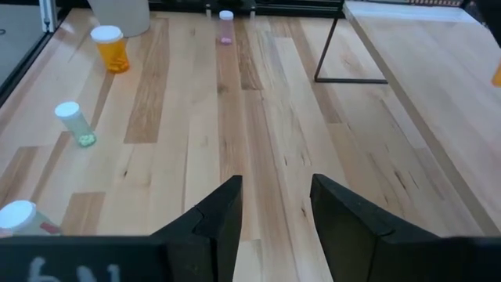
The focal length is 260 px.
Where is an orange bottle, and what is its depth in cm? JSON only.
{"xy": [106, 34], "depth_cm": 40.5}
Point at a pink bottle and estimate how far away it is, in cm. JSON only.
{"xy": [225, 14], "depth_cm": 49.8}
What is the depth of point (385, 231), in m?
0.060
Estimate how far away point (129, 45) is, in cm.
50.4
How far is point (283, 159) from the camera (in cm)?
36.4
